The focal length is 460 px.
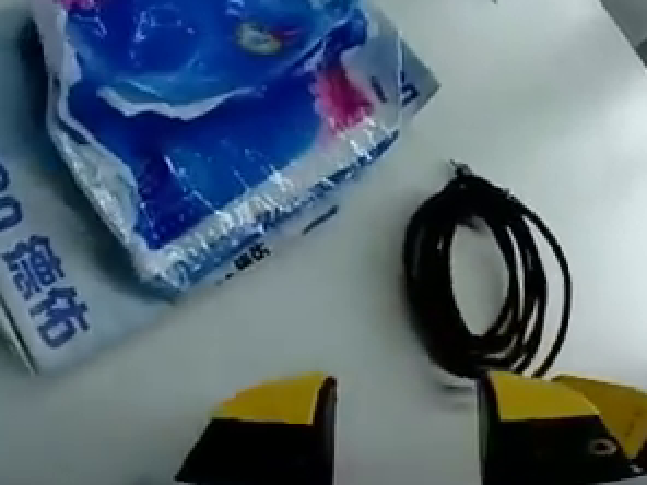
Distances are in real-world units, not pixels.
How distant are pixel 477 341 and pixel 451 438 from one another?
1.86 inches

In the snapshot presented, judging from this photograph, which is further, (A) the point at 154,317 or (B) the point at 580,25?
(B) the point at 580,25

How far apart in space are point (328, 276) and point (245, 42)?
0.09m

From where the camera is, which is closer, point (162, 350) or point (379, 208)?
point (162, 350)

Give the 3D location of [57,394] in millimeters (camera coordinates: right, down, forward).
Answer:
(-79, 46, 114)

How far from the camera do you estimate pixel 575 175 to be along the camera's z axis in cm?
36.9

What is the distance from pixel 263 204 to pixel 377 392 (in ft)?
0.28

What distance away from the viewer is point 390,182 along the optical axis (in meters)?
0.22

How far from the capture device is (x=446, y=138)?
0.856ft

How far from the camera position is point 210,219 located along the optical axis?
140 millimetres

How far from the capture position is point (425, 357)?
198 mm

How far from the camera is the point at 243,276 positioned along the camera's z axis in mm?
161

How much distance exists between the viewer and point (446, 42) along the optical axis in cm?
30.0

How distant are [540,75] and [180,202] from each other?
0.40 meters

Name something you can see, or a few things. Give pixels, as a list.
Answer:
- coiled black cable (488,278)
- crumpled blue tissue pack (186,125)

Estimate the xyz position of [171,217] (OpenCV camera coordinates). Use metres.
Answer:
(-0.045, -0.006, 0.132)

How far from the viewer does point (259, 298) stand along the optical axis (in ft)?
0.53
